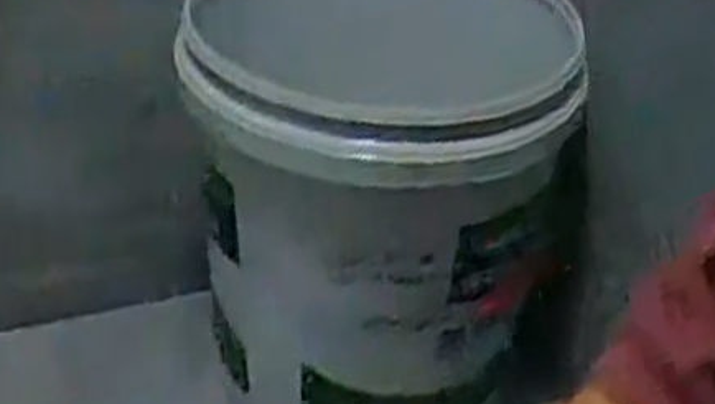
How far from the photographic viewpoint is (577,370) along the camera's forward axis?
1130 mm

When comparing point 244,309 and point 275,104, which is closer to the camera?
point 275,104

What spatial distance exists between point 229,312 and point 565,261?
308mm

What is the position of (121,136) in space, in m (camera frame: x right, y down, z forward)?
(-0.211, -0.058, 1.082)

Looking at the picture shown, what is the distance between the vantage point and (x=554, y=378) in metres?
1.123

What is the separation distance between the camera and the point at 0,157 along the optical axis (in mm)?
1051

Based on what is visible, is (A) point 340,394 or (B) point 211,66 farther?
(A) point 340,394

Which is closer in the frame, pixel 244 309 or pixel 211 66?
pixel 211 66

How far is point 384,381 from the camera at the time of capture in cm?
106.2

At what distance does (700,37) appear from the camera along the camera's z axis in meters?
1.004

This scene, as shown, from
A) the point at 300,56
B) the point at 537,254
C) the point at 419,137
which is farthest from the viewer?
the point at 300,56

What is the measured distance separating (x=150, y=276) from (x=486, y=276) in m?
0.403

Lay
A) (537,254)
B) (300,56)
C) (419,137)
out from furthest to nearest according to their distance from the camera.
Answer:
(300,56) → (537,254) → (419,137)

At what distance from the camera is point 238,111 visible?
0.891m

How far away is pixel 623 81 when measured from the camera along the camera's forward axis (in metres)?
0.999

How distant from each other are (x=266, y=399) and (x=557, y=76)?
42.2 cm

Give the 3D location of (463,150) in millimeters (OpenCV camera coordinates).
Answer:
(80, -39, 905)

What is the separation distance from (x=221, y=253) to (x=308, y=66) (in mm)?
267

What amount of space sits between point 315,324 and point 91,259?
0.264 meters

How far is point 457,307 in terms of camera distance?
3.357ft

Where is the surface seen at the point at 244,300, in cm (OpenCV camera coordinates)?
(-10.2, 9.0, 108.7)

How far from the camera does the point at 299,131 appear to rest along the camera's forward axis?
0.894 metres

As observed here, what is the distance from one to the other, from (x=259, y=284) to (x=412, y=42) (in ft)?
0.996
